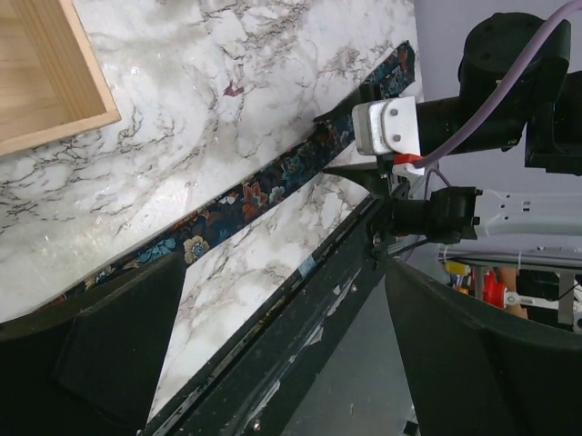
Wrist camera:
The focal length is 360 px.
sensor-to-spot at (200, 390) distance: 0.317 m.
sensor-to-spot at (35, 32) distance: 0.191 m.
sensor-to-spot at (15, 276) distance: 0.200 m.
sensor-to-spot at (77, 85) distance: 0.192 m.
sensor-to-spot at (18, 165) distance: 0.198 m.
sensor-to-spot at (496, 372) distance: 0.064 m.
